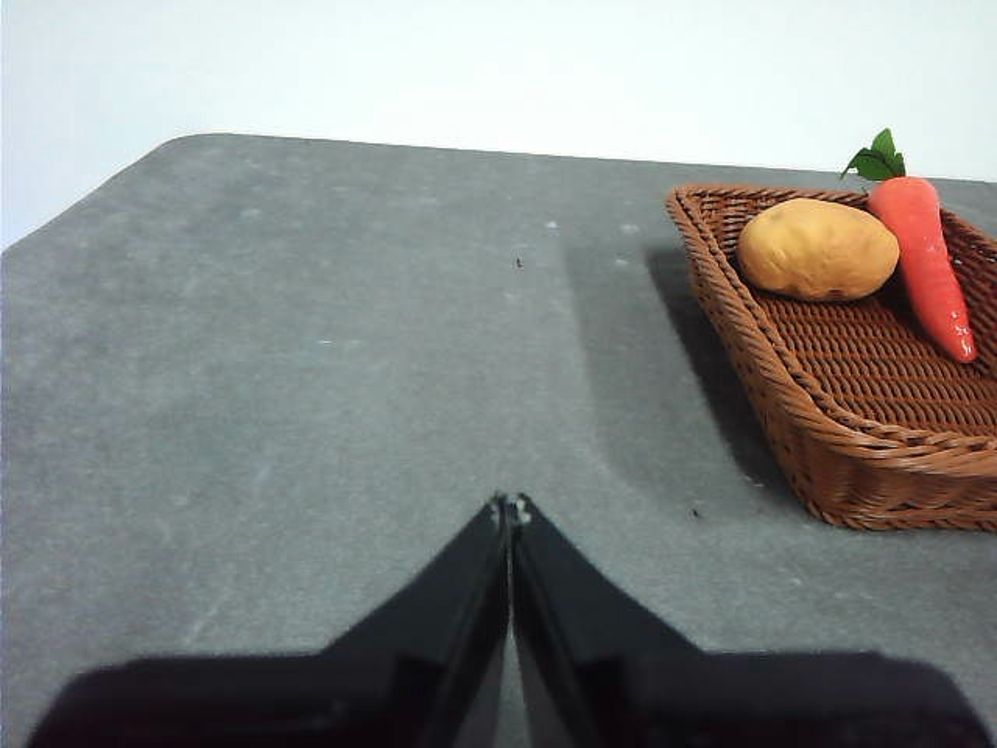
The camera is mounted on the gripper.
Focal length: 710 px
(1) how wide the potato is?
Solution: approx. 0.062 metres
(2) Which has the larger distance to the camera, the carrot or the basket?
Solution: the carrot
